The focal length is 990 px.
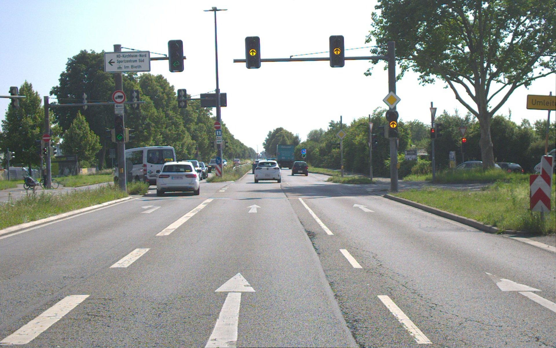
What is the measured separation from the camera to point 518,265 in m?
14.6

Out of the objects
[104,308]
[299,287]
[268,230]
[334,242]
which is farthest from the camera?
[268,230]

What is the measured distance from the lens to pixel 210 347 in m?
8.32

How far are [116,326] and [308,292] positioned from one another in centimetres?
305

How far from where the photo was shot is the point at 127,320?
969 centimetres

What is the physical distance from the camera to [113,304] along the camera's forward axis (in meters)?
10.8

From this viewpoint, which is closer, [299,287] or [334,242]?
[299,287]

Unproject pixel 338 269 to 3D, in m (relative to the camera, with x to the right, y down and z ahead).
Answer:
(0.89, 1.40, 14.11)

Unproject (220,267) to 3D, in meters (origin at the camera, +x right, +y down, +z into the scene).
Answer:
(-0.80, 1.40, 14.42)

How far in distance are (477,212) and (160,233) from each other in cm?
844

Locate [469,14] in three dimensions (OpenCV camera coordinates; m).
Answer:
(10.62, -8.53, 54.59)

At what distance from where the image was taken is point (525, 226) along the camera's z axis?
20116mm

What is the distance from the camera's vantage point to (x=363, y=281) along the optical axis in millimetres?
12759

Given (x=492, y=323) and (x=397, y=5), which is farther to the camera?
(x=397, y=5)

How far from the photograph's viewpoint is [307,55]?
43.8 m

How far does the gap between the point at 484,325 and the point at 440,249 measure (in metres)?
7.68

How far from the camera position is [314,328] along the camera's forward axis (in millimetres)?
9226

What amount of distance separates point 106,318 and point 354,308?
102 inches

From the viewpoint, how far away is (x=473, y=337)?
8774mm

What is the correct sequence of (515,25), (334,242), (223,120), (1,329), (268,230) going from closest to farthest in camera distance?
(1,329), (334,242), (268,230), (515,25), (223,120)

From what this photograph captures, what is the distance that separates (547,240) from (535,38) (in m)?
35.2

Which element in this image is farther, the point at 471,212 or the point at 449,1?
the point at 449,1

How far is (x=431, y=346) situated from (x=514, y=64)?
50.6m
